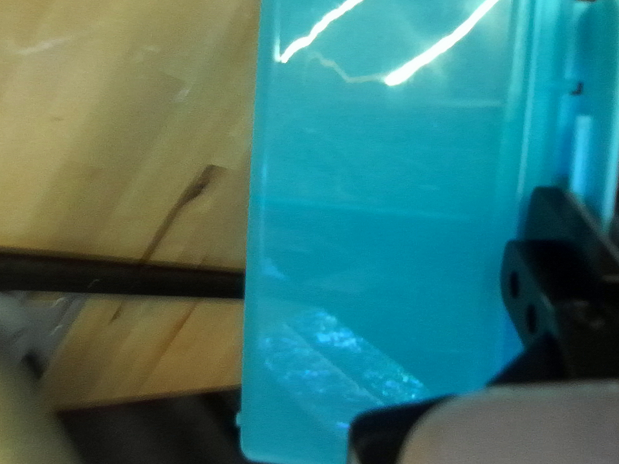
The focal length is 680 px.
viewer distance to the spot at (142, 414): 883 mm
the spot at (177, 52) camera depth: 424 mm
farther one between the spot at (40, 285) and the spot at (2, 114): the spot at (40, 285)
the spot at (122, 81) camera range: 412 mm
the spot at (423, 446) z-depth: 86 mm
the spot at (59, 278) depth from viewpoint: 458 mm
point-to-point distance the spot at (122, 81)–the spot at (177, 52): 40 mm
